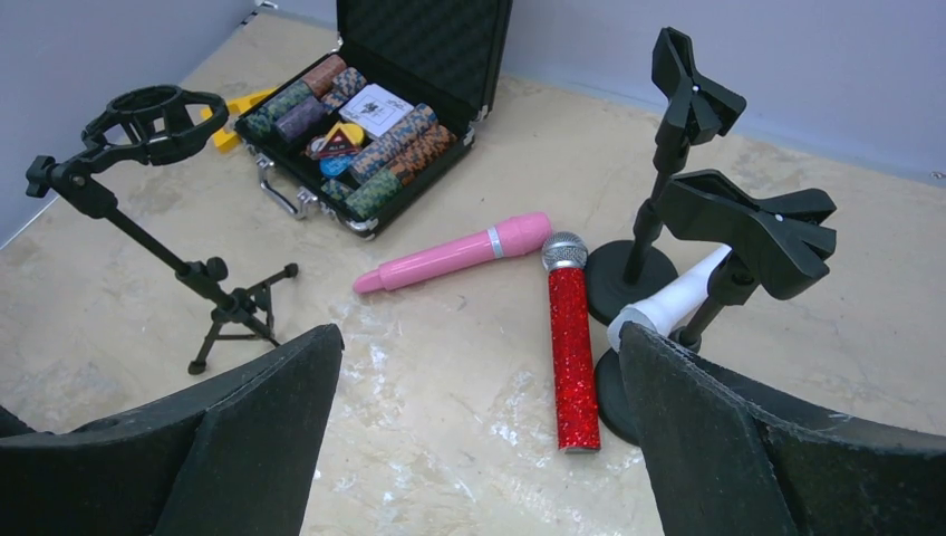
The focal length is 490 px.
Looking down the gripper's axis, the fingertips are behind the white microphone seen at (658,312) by 0.206 meters.
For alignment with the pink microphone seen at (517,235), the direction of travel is right.
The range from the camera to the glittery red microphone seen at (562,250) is 0.520 meters.
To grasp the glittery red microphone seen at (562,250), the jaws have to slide right.
